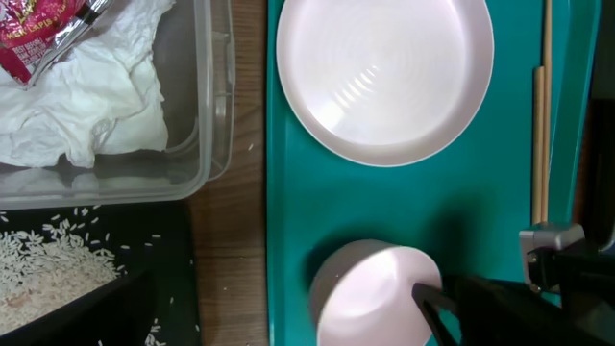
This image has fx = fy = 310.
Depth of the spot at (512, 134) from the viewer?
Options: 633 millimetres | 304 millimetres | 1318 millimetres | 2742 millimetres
304 millimetres
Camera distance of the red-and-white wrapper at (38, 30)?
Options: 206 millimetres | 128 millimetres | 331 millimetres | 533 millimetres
206 millimetres
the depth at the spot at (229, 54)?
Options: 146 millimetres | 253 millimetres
253 millimetres
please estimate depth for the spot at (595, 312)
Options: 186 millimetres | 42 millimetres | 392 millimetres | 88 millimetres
186 millimetres
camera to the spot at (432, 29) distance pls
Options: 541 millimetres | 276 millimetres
276 millimetres
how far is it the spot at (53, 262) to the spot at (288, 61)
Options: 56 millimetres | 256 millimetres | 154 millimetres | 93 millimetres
256 millimetres
